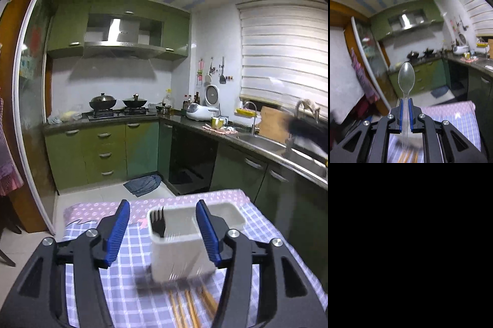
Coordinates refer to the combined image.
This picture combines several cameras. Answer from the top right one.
Work out how far the spot at <449, 78> is from the camera's viewpoint.
A: 5.0 ft B: 1.3 ft C: 9.7 ft D: 2.6 ft
A: 5.0 ft
Which one is more distant from the lens: the spot at <463, 105> or the spot at <438, 47>?
A: the spot at <463, 105> B: the spot at <438, 47>
B: the spot at <438, 47>
Between the spot at <449, 78> and the spot at <463, 105>, what's the distance?
A: 0.9 ft B: 1.9 ft C: 4.1 ft
C: 4.1 ft
Taking depth into account, what's the distance between the spot at <408, 146> and the spot at <445, 70>?
A: 5.3 ft B: 2.5 ft
A: 5.3 ft
Measure how far the spot at <438, 47> and the spot at <375, 54> are from each other.
A: 11.0 ft B: 3.8 ft C: 7.7 ft D: 5.5 ft
D: 5.5 ft
Range to the spot at <434, 64>?
A: 5.3 ft B: 2.6 ft
A: 5.3 ft
Pick the nearer of the spot at <408, 146> and the spot at <445, 70>.
A: the spot at <445, 70> B: the spot at <408, 146>
B: the spot at <408, 146>
depth from camera for the spot at <375, 54>
A: 1.1 ft B: 4.7 ft C: 1.8 ft D: 2.9 ft
B: 4.7 ft
